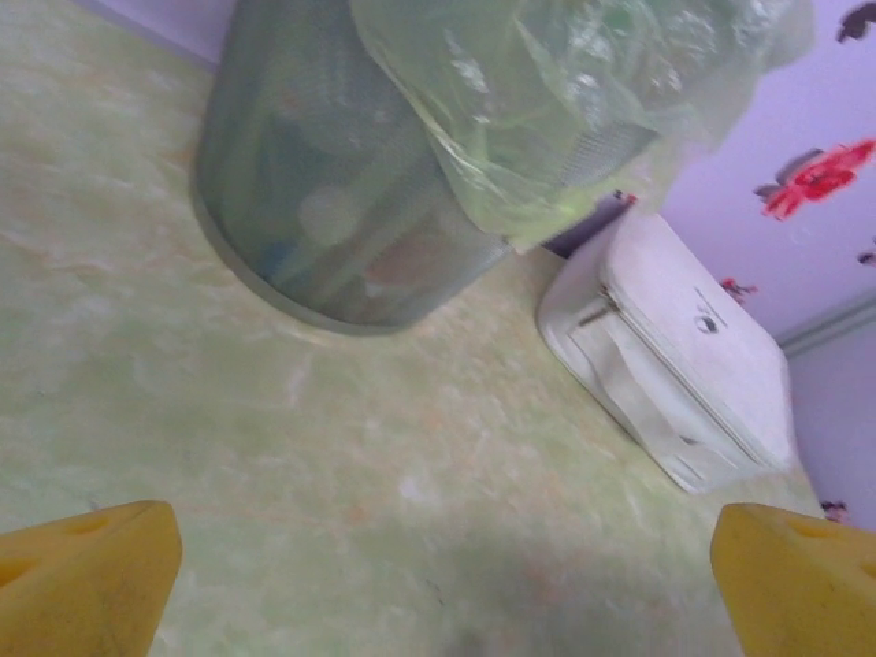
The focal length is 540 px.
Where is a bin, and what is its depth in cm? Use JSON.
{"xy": [329, 178], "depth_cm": 27.7}
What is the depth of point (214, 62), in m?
0.441
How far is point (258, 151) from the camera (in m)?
0.293
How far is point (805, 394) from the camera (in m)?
0.808
